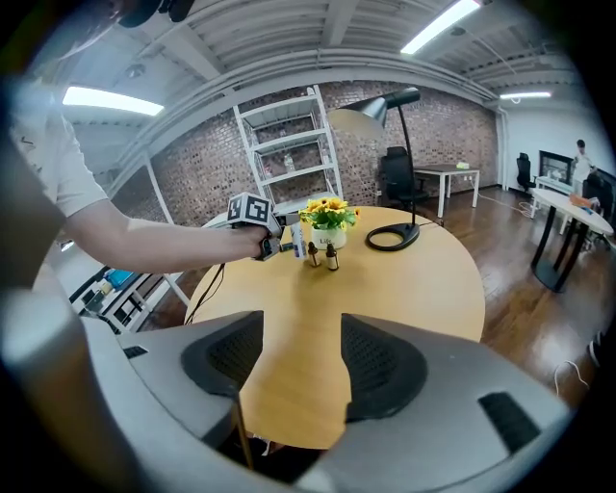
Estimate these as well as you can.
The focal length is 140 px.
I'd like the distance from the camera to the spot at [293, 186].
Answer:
roughly 234.3 cm
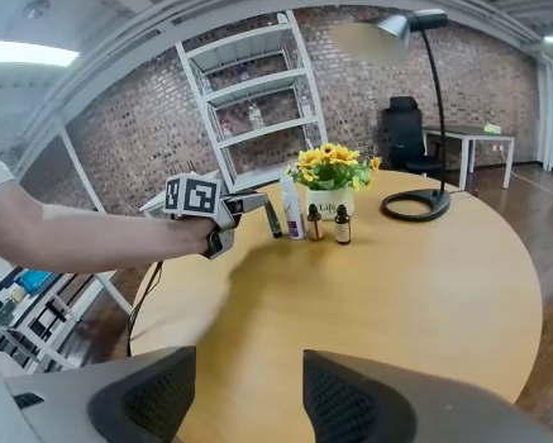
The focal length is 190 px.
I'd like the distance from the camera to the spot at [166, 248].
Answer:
roughly 28.4 cm
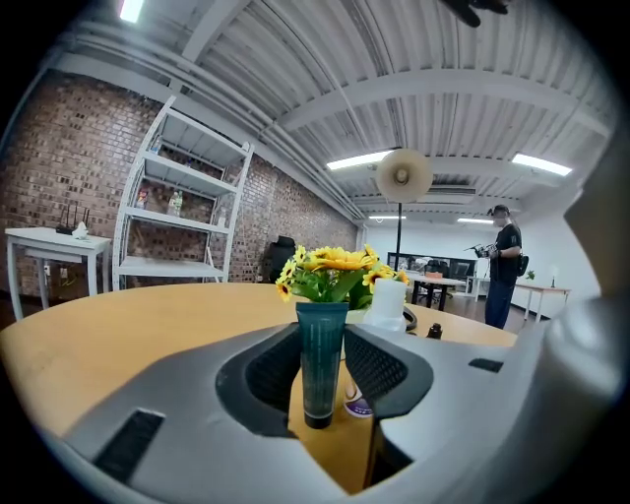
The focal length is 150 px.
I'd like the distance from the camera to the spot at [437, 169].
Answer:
roughly 213.0 cm
